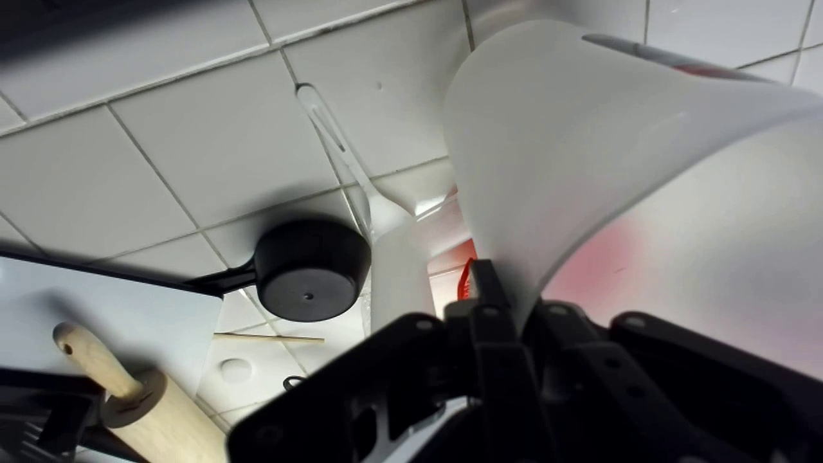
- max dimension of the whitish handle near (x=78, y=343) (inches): 3.5
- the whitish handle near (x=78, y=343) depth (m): 0.352
